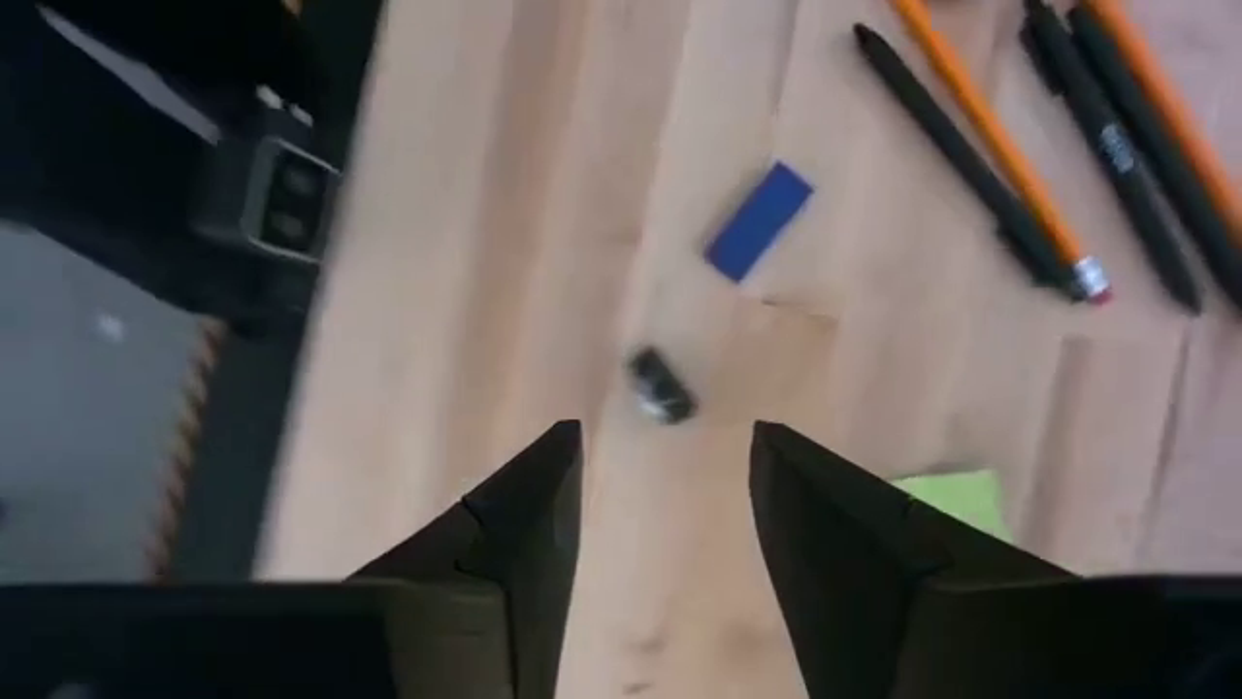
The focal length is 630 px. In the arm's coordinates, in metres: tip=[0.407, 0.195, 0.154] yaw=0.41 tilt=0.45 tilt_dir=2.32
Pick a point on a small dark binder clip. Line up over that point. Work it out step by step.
Small dark binder clip: at (660, 385)
Spot straight below the gripper: (703, 414)
Error right in the image ≈ -0.019 m
Error up in the image ≈ 0.012 m
Image right, in the arm's axes = (cos(yaw), sin(yaw)) = (cos(0.41), sin(0.41)) = (0.917, 0.399)
Image up, in the arm's axes = (-sin(yaw), cos(yaw)) = (-0.399, 0.917)
Move = error right × image right + error up × image up = -0.019 × (0.917, 0.399) + 0.012 × (-0.399, 0.917) = (-0.022, 0.003) m
Goal = tip + move = (0.407, 0.195) + (-0.022, 0.003) = (0.385, 0.198) m
Distance to move = √((-0.022)² + 0.003²) = 0.022 m
Lined up before moving (within 0.02 m)? 0.022 ≥ 0.02, so no
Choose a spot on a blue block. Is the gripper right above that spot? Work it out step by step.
Blue block: at (755, 220)
Spot straight below the gripper: (703, 414)
Error right in the image ≈ 0.022 m
Error up in the image ≈ 0.081 m
Image right, in the arm's axes = (cos(yaw), sin(yaw)) = (cos(0.41), sin(0.41)) = (0.917, 0.399)
Image up, in the arm's axes = (-sin(yaw), cos(yaw)) = (-0.399, 0.917)
Move = error right × image right + error up × image up = 0.022 × (0.917, 0.399) + 0.081 × (-0.399, 0.917) = (-0.012, 0.083) m
Goal = tip + move = (0.407, 0.195) + (-0.012, 0.083) = (0.395, 0.278) m
Distance to move = √((-0.012)² + 0.083²) = 0.084 m
Lined up (within 0.02 m)? 0.084 ≥ 0.02, so no
